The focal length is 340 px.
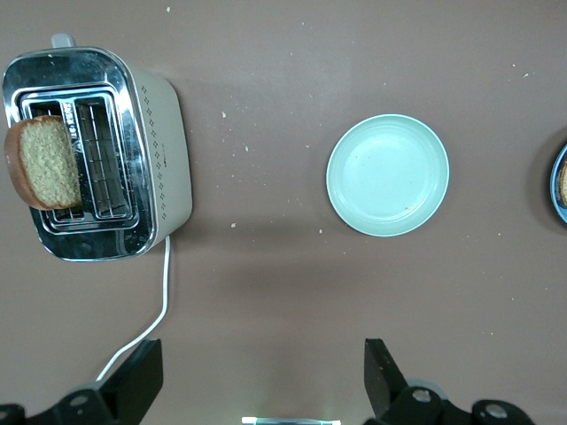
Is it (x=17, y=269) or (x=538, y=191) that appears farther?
(x=17, y=269)

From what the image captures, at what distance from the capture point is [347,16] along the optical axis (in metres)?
0.523

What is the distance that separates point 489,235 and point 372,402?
1.841ft

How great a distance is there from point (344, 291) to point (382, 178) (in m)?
0.212

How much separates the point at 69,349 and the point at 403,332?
2.080 ft

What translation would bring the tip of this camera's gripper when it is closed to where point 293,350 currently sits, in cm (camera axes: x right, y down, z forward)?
(2.4, 19.0, 48.1)

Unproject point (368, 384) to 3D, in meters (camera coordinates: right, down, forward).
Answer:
(0.034, 0.069, 0.141)

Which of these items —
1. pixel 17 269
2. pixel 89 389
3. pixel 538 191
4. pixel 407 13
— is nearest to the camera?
pixel 89 389

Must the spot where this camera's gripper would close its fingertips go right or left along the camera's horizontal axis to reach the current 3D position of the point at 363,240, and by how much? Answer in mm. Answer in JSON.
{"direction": "right", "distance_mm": 145}

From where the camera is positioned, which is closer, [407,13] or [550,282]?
[407,13]

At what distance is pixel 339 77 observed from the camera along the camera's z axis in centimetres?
54.2

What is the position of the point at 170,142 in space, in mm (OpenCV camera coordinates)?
(-163, -103, 480)

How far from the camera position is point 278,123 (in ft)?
1.829

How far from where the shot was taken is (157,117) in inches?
17.38

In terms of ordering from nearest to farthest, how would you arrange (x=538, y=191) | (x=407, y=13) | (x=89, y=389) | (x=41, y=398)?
1. (x=89, y=389)
2. (x=407, y=13)
3. (x=538, y=191)
4. (x=41, y=398)

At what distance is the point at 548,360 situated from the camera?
2.111 feet

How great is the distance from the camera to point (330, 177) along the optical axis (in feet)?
1.838

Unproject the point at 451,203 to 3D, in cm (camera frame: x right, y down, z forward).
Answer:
(28.1, -2.3, 58.2)

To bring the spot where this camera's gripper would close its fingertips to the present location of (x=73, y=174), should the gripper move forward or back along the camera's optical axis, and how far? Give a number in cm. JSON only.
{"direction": "forward", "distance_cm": 24.7}

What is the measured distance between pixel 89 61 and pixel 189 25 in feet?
0.694

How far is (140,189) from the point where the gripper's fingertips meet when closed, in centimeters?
30.3

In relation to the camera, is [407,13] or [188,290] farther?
[188,290]

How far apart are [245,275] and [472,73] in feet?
1.643

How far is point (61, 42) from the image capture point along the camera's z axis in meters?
0.416

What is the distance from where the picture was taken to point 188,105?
1.815 ft

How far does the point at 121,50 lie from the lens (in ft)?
1.761

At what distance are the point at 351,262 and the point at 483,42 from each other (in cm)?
40.8
